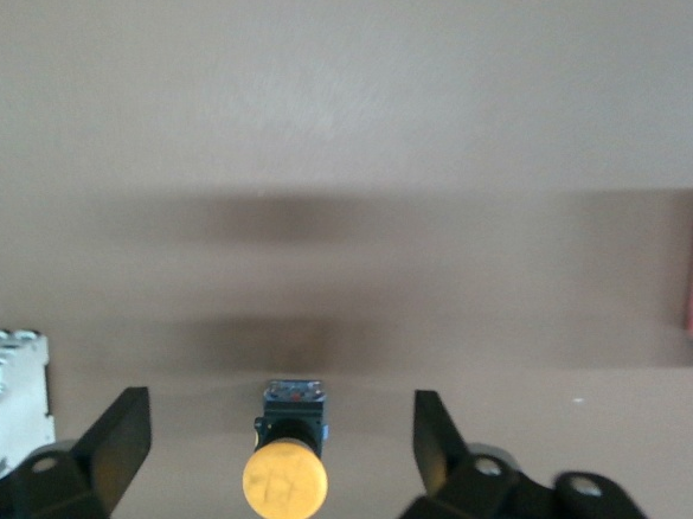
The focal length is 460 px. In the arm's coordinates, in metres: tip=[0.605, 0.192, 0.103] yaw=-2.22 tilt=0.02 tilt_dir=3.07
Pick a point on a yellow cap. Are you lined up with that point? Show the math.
Yellow cap: pixel (283, 474)
Going straight down, the gripper lands at: (294, 312)
Error right in the picture ≈ -0.004 m
Error up in the picture ≈ -0.052 m
Picture right, in the arm's axes = (cos(yaw), sin(yaw)) = (cos(-2.22), sin(-2.22)) = (-0.605, -0.797)
Picture up, in the arm's axes = (-sin(yaw), cos(yaw)) = (0.797, -0.605)
Move = error right × picture right + error up × picture up = -0.004 × (-0.605, -0.797) + (-0.052) × (0.797, -0.605) = (-0.039, 0.035) m
Target = tip + move = (0.605, 0.192) + (-0.039, 0.035) = (0.566, 0.227) m
Length of the move = √((-0.039)² + 0.035²) = 0.052 m
Lined up (within 0.02 m)? 0.052 ≥ 0.02, so no
